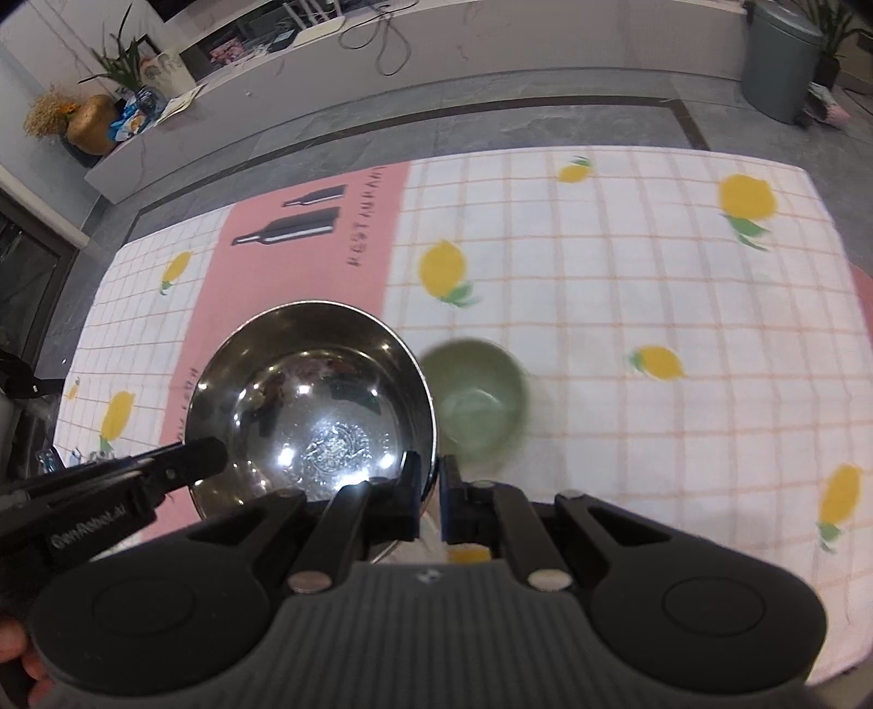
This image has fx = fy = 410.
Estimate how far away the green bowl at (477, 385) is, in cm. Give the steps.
Actual size ≈ 9.9 cm
Opposite edges: (465, 339), (493, 460)
Size in the image = √((493 − 465)² + (460 − 339)²) = 124 px
Depth = focal length × actual size ÷ size in the image = 410 × 9.9 ÷ 124 = 32.7 cm
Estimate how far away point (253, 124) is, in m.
1.380
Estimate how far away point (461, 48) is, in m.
1.056
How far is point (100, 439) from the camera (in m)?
0.480
